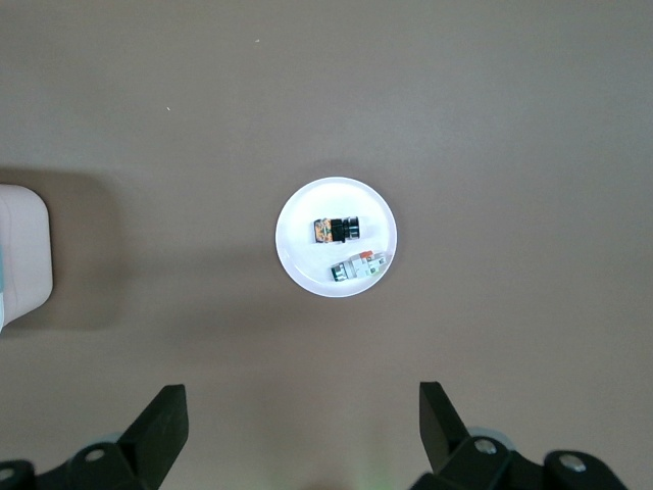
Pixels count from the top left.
distance from camera to the plate @ (301, 255) (millimetres): 619
farther from camera (the spot at (282, 29) vs the spot at (245, 457)): spot at (245, 457)
the spot at (44, 417) range from camera (millimetres): 669
est. distance the plate @ (301, 255) to the spot at (497, 427) (millimetres): 439
camera-to-spot at (497, 427) distance (millimetres): 660
